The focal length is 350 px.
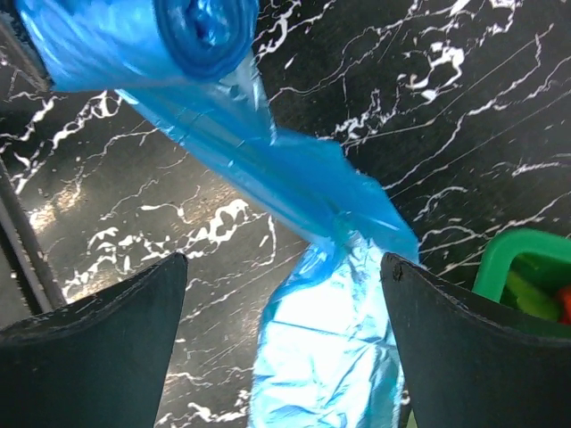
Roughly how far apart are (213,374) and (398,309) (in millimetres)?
215

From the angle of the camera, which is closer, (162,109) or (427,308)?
(427,308)

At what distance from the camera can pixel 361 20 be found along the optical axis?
0.259 meters

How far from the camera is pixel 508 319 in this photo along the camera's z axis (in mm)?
78

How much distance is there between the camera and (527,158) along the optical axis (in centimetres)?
23.1

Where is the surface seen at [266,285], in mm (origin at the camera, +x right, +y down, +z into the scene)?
(-18, 54, 277)

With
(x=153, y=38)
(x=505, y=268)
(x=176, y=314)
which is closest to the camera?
(x=153, y=38)

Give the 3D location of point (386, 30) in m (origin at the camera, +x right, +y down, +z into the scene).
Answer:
(0.072, -0.137, 0.254)

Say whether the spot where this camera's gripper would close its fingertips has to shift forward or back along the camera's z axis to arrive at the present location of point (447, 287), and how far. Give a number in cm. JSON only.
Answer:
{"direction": "back", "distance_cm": 4.6}

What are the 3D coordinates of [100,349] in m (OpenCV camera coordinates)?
(-0.044, 0.030, 0.080)

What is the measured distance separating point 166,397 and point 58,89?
0.875 ft

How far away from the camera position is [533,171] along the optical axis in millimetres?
230

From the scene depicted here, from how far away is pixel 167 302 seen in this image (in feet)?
0.404

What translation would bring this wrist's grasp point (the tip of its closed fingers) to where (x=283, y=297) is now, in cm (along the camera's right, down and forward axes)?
(-0.3, 4.2, 12.1)

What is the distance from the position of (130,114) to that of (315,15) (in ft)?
0.589

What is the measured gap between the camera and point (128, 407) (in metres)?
0.094

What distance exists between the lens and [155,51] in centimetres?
7.2

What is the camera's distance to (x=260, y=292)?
0.914 ft

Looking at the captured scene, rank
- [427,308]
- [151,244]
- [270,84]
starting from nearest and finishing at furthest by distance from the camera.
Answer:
[427,308] → [270,84] → [151,244]

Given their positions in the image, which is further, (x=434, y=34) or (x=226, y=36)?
(x=434, y=34)

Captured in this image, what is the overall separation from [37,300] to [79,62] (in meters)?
0.332

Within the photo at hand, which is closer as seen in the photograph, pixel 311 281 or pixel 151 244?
pixel 311 281

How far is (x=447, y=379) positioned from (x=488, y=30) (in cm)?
24.5

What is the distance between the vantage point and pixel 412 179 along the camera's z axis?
249 mm

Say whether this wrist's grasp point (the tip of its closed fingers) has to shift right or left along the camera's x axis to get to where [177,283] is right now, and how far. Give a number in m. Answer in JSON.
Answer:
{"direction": "left", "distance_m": 0.042}

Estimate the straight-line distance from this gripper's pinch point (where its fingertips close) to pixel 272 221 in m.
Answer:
0.128

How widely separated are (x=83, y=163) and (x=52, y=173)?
3.8cm
